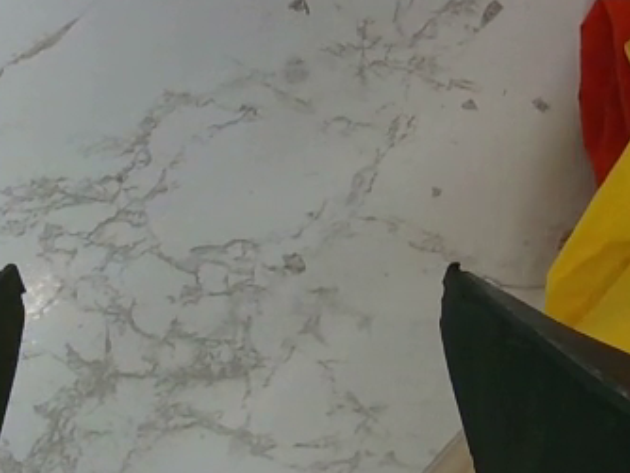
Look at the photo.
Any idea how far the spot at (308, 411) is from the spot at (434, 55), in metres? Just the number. 0.195
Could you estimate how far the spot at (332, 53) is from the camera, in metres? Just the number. 0.362
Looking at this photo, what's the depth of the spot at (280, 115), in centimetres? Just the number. 36.1
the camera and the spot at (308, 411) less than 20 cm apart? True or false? false
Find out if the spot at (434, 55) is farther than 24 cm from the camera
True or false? true
